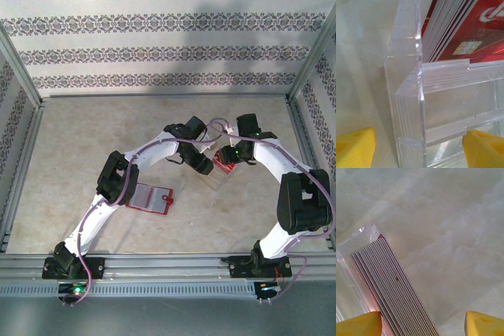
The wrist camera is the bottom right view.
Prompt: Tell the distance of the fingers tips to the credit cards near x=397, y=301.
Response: 2.0 centimeters

